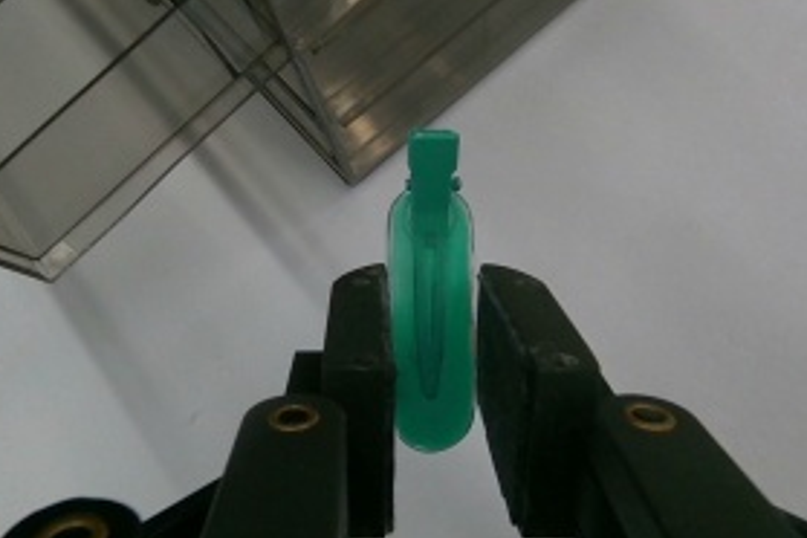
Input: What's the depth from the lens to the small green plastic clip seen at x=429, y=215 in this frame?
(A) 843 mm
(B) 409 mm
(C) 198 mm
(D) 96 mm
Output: (D) 96 mm
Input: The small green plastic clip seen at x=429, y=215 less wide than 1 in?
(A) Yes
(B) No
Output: (A) Yes
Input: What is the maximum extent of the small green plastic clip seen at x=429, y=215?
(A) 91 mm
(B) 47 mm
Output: (B) 47 mm
